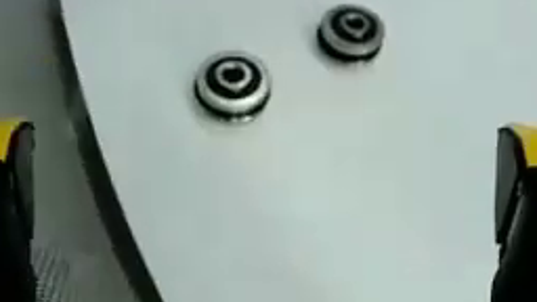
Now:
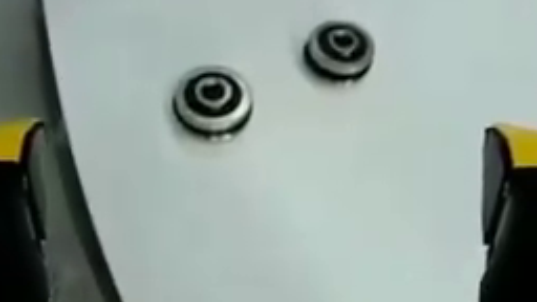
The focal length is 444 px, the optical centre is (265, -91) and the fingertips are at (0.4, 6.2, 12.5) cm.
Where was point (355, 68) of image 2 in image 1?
[366, 49]
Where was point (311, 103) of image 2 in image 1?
[325, 85]
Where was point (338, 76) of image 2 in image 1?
[350, 57]
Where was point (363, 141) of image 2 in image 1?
[375, 123]
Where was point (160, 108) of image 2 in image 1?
[182, 92]
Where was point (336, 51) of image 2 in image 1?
[348, 33]
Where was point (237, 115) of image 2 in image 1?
[256, 97]
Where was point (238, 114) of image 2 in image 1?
[257, 96]
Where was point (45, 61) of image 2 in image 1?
[62, 52]
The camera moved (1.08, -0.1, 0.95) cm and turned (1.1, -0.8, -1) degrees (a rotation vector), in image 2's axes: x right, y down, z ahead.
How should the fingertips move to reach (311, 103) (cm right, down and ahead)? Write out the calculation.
Match in image 1: (325, 85)
Lens distortion: large, but it mostly cancels out here
With the camera's turn undone = (325, 85) rotated by (-1.1, 0.8, 1) degrees = (329, 96)
Shift in x = 329 - 311 = 18 px
Pixels from centre = 329 - 265 = 64 px
Depth = (focal length * move right - pixels from centre * move ahead) / shift = (444 * 1.08 - 64 * 0.95) / 18 = (479.52 - 60.8) / 18 = 418.72 / 18 = 23.3 cm
Right of the camera ~ 2.6 cm
Down from the camera ~ 10.9 cm
Offset = (right, down, depth) - fingertips = (2.6, 10.9, 23.3) - (0.4, 6.2, 12.5) = (2.2, 4.7, 10.8) cm
Would closing now pinch that exact spot? no
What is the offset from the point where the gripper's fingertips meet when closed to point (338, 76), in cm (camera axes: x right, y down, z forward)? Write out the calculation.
Match in image 1: (350, 57)
Lens distortion: large, but it mostly cancels out here
With the camera's turn undone = (350, 57) rotated by (-1.1, 0.8, 1) degrees = (354, 68)
Shift in x = 354 - 338 = 16 px
Pixels from centre = 354 - 265 = 89 px
Depth = (focal length * move right - pixels from centre * move ahead) / shift = (444 * 1.08 - 89 * 0.95) / 16 = (479.52 - 84.55) / 16 = 394.97 / 16 = 24.7 cm
Right of the camera ~ 4.3 cm
Down from the camera ~ 9.9 cm
Offset = (right, down, depth) - fingertips = (4.3, 9.9, 24.7) - (0.4, 6.2, 12.5) = (3.9, 3.7, 12.2) cm
Would closing now pinch that exact spot? no
